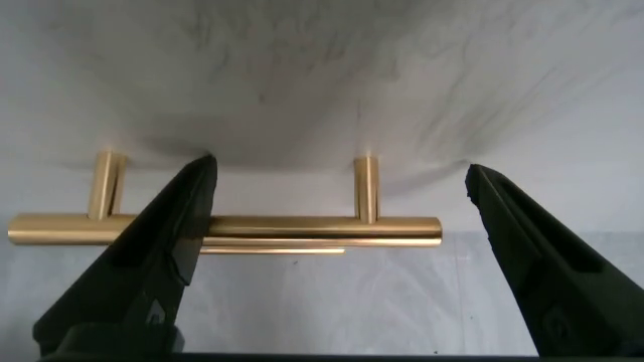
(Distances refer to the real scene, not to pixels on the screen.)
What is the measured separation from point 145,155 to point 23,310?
1.602 ft

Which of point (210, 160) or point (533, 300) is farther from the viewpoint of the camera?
point (210, 160)

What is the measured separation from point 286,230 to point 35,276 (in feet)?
1.701

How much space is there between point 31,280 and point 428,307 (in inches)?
22.48

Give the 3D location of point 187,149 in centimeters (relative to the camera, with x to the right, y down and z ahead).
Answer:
(-5.7, -1.3, 14.0)

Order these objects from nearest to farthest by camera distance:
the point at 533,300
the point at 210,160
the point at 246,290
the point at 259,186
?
the point at 533,300, the point at 210,160, the point at 259,186, the point at 246,290

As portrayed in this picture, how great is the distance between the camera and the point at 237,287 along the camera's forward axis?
0.474 meters

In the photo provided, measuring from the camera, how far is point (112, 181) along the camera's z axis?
0.144 m

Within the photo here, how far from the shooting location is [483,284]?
50.6 centimetres

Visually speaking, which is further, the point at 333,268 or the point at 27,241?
the point at 333,268

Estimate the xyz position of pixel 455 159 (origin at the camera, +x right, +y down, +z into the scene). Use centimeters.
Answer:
(6.6, -1.0, 16.2)

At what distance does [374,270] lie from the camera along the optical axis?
49.7 centimetres

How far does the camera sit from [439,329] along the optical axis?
1.591 ft

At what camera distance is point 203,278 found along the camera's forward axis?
47.0cm

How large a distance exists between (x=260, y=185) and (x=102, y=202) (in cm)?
7.7

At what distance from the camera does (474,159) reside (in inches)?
6.37

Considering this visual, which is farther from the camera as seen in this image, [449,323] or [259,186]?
[449,323]

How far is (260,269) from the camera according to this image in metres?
0.483

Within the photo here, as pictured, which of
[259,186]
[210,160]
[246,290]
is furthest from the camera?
[246,290]

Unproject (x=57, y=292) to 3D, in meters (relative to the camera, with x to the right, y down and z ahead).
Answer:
(-0.366, 0.156, 0.453)

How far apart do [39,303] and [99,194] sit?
457 mm

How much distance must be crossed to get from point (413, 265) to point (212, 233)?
16.99 inches

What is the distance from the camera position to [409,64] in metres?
0.099
